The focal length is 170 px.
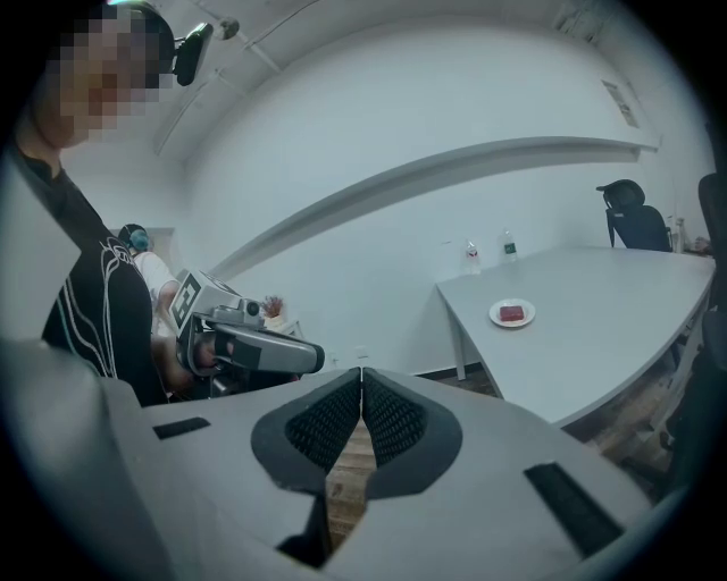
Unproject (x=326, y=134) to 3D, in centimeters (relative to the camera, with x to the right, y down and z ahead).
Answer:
(-24.6, -99.2, 87.5)

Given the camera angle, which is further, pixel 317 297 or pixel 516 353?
pixel 317 297

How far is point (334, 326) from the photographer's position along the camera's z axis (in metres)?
1.30

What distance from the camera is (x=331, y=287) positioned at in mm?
1240

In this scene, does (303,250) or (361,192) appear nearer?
(361,192)

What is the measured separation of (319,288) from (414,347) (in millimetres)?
822

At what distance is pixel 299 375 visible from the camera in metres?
0.12

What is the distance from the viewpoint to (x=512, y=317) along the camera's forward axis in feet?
1.18

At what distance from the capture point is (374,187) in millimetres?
1024

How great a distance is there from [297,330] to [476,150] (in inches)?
71.66

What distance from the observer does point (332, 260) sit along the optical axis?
119.5 centimetres

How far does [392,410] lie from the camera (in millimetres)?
76

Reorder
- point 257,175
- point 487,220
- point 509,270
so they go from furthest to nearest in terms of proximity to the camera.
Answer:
point 257,175 > point 487,220 > point 509,270

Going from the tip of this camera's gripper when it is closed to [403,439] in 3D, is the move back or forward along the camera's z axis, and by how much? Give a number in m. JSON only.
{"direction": "back", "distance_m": 0.044}

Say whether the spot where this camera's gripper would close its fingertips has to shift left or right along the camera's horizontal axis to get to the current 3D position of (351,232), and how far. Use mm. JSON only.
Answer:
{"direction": "left", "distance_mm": 82}

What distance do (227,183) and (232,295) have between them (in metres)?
1.71

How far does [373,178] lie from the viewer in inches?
35.60

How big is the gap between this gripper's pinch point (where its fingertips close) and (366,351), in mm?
1258

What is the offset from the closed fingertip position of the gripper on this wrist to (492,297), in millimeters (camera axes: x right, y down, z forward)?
(471, -18, 436)

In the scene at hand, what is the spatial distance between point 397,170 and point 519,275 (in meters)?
0.85

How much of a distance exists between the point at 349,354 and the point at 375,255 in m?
0.80

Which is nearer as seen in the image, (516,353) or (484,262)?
(516,353)

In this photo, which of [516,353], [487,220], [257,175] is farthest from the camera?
[257,175]

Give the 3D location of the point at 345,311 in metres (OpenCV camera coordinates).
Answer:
(-0.140, 0.172, 1.254)

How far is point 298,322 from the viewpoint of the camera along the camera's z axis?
137.7 centimetres

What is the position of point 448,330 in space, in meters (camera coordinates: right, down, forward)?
(0.577, 0.296, 1.108)

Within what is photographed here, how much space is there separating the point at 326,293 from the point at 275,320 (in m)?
0.49
